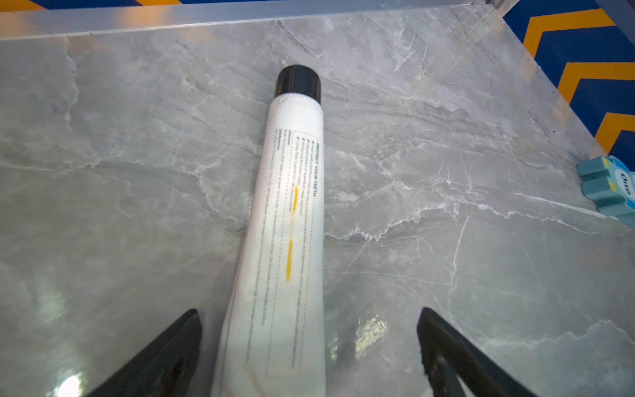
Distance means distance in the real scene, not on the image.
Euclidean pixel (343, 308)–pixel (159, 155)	119 millimeters
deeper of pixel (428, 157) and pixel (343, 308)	Pixel (428, 157)
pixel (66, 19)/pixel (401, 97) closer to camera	Pixel (66, 19)
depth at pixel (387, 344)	116 millimeters
